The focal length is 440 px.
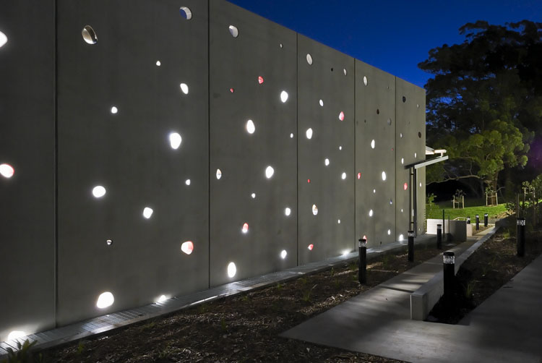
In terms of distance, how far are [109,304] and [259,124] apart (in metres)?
3.78

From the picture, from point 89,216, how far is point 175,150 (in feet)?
4.98

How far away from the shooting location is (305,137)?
8766 millimetres

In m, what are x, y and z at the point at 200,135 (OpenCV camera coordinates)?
(-1.04, -0.68, 6.54)

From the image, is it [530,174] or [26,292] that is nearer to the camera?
[26,292]

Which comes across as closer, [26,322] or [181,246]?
[26,322]

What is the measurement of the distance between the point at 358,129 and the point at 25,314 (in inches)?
313

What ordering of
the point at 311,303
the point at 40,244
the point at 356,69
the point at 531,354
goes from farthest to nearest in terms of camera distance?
1. the point at 356,69
2. the point at 311,303
3. the point at 40,244
4. the point at 531,354

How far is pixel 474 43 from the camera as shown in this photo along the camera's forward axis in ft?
98.7

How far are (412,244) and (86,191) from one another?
6529 mm

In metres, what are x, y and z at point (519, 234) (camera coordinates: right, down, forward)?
(5.06, 1.08, 9.00)

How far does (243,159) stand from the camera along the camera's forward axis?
24.1 ft

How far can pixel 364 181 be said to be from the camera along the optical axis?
10734 millimetres

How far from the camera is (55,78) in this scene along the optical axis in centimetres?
485

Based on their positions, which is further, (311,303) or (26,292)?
(311,303)

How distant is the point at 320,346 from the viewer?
14.3 ft

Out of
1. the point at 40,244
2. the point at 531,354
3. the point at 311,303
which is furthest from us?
the point at 311,303

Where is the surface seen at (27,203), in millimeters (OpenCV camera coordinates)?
(-2544, 230, 4617)

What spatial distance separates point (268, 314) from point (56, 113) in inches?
132

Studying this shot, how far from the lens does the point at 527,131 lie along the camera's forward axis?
27.8m

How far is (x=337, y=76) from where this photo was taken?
9.74 metres

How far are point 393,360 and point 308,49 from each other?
6.53m

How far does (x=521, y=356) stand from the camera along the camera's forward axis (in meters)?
3.95
